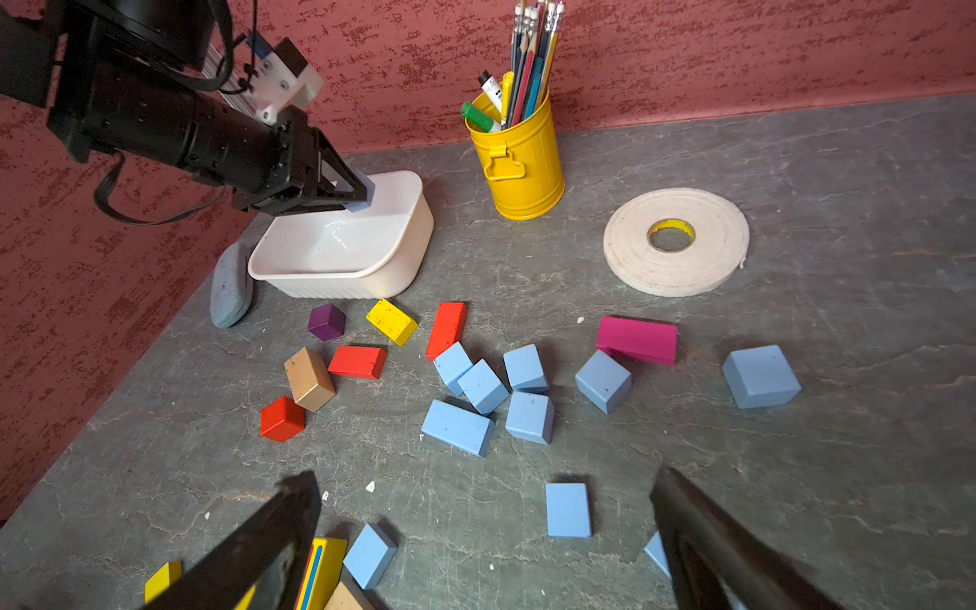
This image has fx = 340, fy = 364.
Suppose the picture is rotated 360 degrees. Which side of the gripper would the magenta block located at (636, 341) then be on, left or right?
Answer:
right
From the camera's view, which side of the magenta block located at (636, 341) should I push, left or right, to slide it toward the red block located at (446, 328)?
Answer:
right
